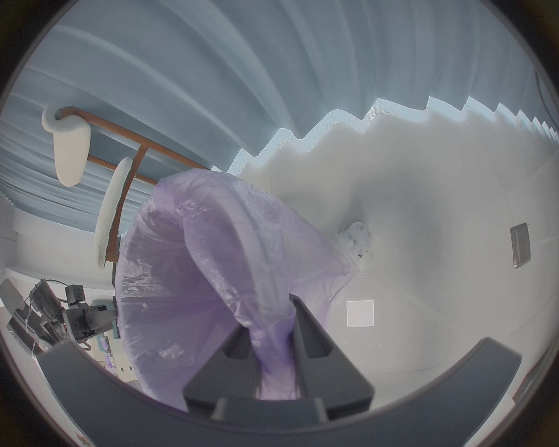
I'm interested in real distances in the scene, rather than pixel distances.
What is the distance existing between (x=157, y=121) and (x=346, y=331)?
87.7 cm

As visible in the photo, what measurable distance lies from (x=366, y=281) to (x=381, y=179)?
28.7cm

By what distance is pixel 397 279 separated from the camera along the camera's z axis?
305 millimetres

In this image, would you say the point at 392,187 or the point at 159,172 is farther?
the point at 159,172

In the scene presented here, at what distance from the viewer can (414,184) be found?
12.62 inches

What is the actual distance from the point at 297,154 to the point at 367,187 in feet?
0.940

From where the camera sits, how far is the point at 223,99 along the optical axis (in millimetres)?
376

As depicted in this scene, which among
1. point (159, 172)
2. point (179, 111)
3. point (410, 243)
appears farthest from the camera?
point (159, 172)

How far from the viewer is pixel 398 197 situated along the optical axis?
1.116ft

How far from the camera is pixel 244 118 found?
0.465m

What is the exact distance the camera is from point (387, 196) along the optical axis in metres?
0.357

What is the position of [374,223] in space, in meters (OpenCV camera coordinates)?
(0.256, 0.001, 0.363)

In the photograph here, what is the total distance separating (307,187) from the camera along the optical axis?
490mm

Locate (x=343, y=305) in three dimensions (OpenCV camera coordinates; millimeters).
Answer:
(176, 223, 362)

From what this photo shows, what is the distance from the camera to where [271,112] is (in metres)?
0.457

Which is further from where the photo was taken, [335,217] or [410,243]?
[335,217]

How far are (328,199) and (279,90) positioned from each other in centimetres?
35.1

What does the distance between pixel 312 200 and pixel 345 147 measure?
0.712 feet

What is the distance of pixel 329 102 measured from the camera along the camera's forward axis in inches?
16.55

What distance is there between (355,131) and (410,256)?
428 mm

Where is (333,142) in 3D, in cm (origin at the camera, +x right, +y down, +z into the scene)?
(19.0, -28.7, 47.5)

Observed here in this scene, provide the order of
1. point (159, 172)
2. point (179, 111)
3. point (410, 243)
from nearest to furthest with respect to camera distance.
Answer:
point (410, 243) → point (179, 111) → point (159, 172)
